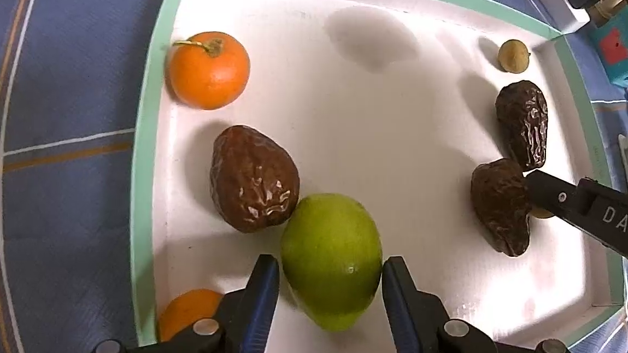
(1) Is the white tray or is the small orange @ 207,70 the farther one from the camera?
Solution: The white tray
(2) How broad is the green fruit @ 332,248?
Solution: ~3.4 centimetres
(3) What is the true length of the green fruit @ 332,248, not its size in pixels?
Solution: ~5.0 centimetres
